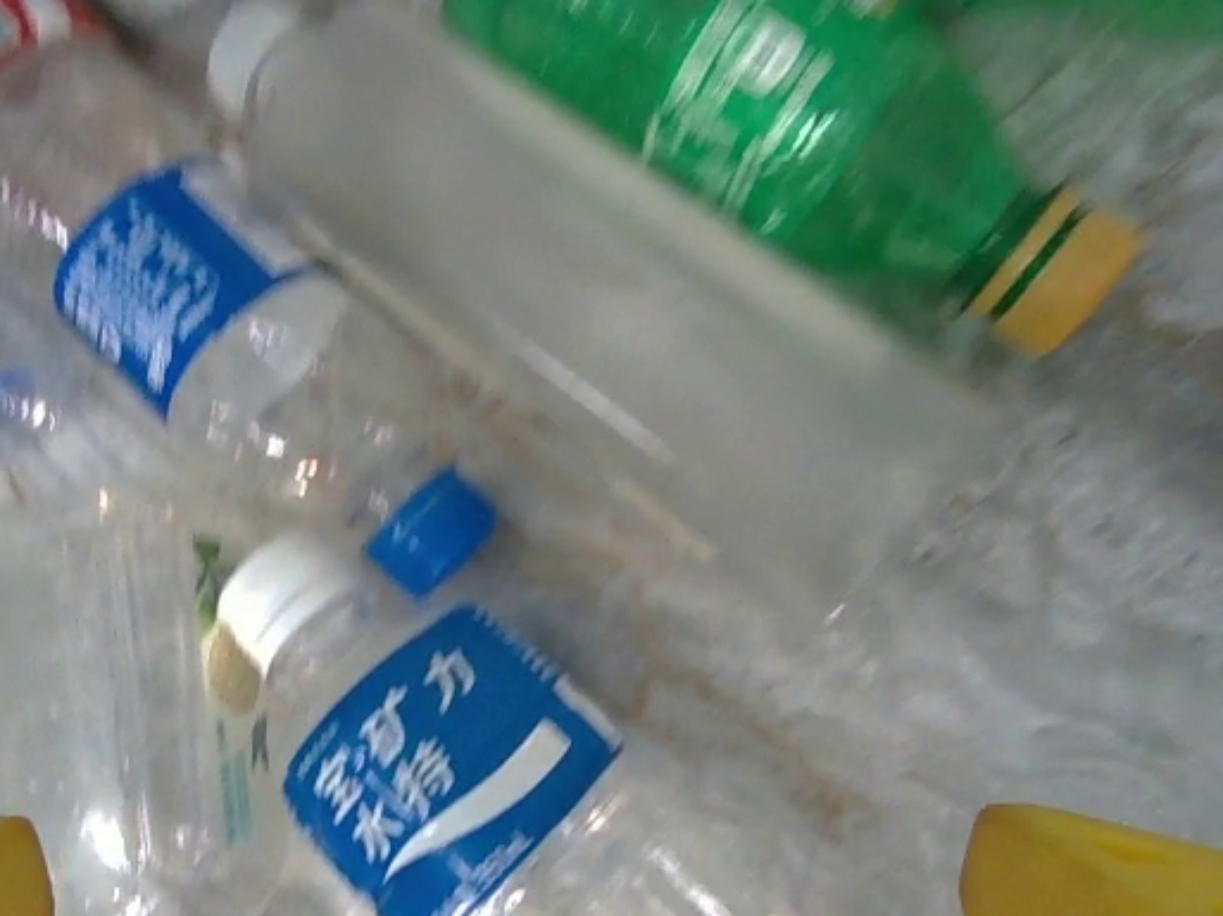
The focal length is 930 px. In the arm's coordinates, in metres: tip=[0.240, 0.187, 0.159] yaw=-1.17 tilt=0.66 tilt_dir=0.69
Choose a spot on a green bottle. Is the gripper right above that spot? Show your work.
Green bottle: pixel (750, 63)
Where the gripper would land: (614, 768)
Error right in the image ≈ 0.036 m
Error up in the image ≈ 0.136 m
Image right, in the arm's axes = (cos(yaw), sin(yaw)) = (cos(-1.17), sin(-1.17)) = (0.390, -0.921)
Image up, in the arm's axes = (-sin(yaw), cos(yaw)) = (0.921, 0.390)
Move = error right × image right + error up × image up = 0.036 × (0.390, -0.921) + 0.136 × (0.921, 0.390) = (0.139, 0.020) m
Target = tip + move = (0.240, 0.187) + (0.139, 0.020) = (0.379, 0.207) m
Length of the move = √(0.139² + 0.020²) = 0.140 m
Lined up (within 0.02 m)? 0.140 ≥ 0.02, so no
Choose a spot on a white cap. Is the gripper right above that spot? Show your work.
White cap: pixel (296, 574)
Where the gripper would land: (614, 768)
Error right in the image ≈ -0.069 m
Error up in the image ≈ 0.042 m
Image right, in the arm's axes = (cos(yaw), sin(yaw)) = (cos(-1.17), sin(-1.17)) = (0.390, -0.921)
Image up, in the arm's axes = (-sin(yaw), cos(yaw)) = (0.921, 0.390)
Move = error right × image right + error up × image up = -0.069 × (0.390, -0.921) + 0.042 × (0.921, 0.390) = (0.012, 0.080) m
Target = tip + move = (0.240, 0.187) + (0.012, 0.080) = (0.252, 0.267) m
Length of the move = √(0.012² + 0.080²) = 0.081 m
Lined up (within 0.02 m)? 0.081 ≥ 0.02, so no
